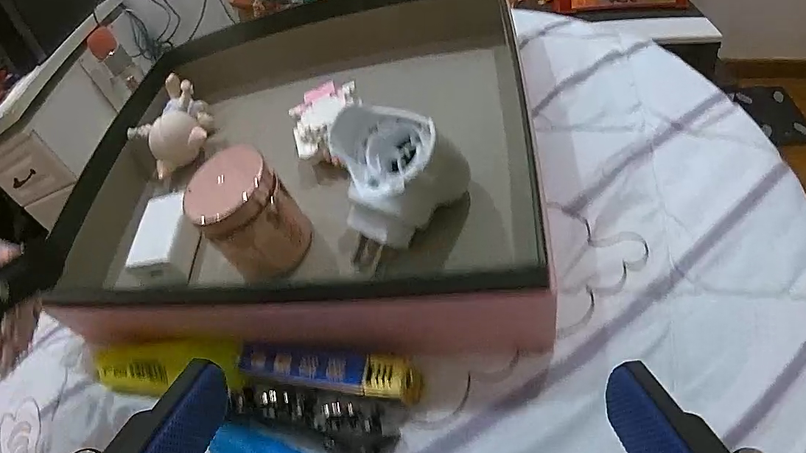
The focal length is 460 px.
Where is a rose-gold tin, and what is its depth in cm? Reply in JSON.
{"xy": [246, 211], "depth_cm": 18.7}
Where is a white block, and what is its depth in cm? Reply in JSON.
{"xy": [158, 237], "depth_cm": 23.3}
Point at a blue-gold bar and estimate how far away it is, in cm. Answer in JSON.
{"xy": [334, 370], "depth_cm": 17.2}
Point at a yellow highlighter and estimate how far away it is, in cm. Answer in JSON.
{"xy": [158, 370], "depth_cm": 19.6}
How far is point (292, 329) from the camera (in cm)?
17.4
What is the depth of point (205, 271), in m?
0.24
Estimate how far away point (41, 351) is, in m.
0.24
